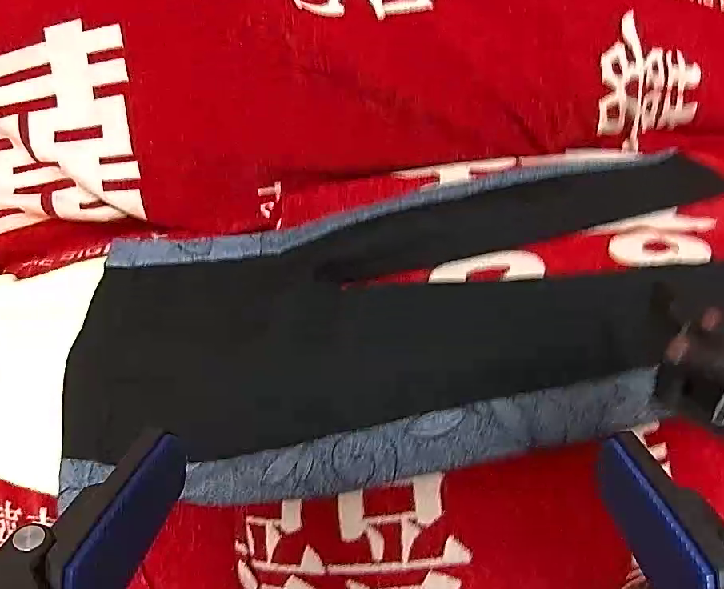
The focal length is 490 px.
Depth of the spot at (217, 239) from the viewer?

Roughly 606 mm

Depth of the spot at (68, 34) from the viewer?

Roughly 517 mm

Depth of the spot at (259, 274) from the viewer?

Roughly 538 mm

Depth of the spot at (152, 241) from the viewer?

Roughly 601 mm

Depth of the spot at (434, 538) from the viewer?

Roughly 338 mm

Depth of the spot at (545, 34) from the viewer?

Roughly 534 mm

